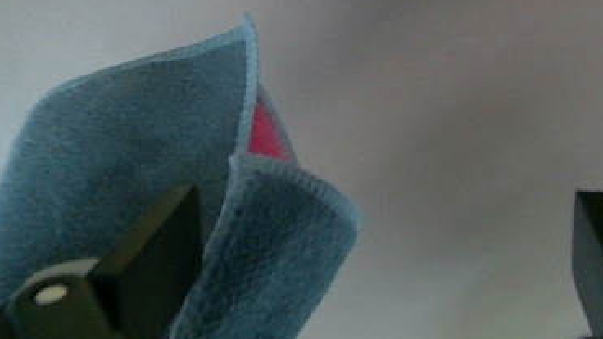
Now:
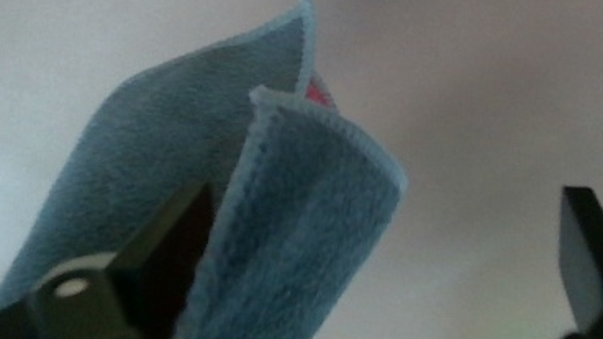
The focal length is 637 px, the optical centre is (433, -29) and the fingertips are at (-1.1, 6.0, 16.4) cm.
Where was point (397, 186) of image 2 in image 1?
[357, 232]
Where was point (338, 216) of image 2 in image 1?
[306, 268]
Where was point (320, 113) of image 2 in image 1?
[293, 174]
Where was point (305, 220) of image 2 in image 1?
[276, 275]
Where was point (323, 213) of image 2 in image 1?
[293, 267]
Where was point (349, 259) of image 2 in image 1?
[312, 303]
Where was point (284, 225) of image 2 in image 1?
[256, 282]
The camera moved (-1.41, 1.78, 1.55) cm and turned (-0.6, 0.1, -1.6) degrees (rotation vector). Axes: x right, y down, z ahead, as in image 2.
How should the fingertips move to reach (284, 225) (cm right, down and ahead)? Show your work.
Match in image 1: (256, 282)
Lens distortion: small
Corrected for the turn = (256, 282) rotated by (0.6, -0.1, 1.6) degrees = (247, 269)
Shift in y = 269 − 225 = 44 px
Pixels from centre = 269 − (-29) = 298 px
Depth = (focal length × move down − pixels from centre × move ahead) / shift = (637 × 1.78 − 298 × 1.55) / 44 = (1133.86 − 461.9) / 44 = 671.96 / 44 = 15.3 cm
Right of the camera = (x − centre x) × depth / focal length = (284 − 433) × 15.3 / 637 = -3.6 cm
Down from the camera = (y − centre y) × depth / focal length = (225 − (-29)) × 15.3 / 637 = 6.1 cm
From the fingertips = (right, down, depth) − fingertips = (-3.6, 6.1, 15.3) − (-1.1, 6.0, 16.4) = (-2.5, 0.1, -1.1) cm
Between the fingers? maybe
